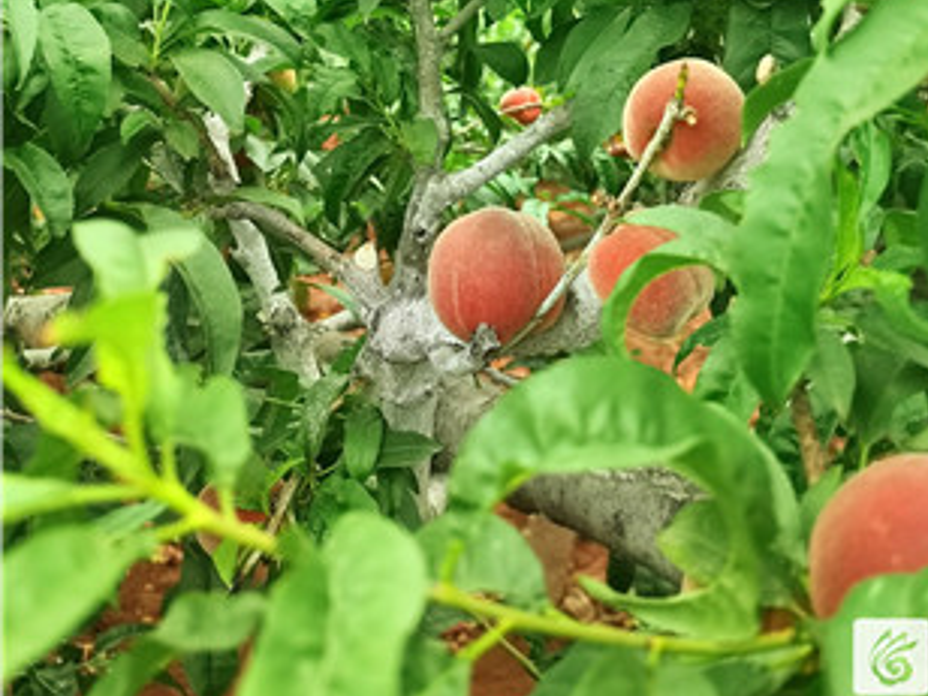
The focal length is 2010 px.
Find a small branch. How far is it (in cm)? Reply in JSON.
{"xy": [619, 206], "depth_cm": 89.3}
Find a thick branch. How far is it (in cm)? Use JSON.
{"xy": [308, 248], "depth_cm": 109.6}
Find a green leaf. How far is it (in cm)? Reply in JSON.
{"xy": [805, 176], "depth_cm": 62.0}
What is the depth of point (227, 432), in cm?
56.5
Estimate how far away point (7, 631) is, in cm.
52.9
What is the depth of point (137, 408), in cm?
55.5
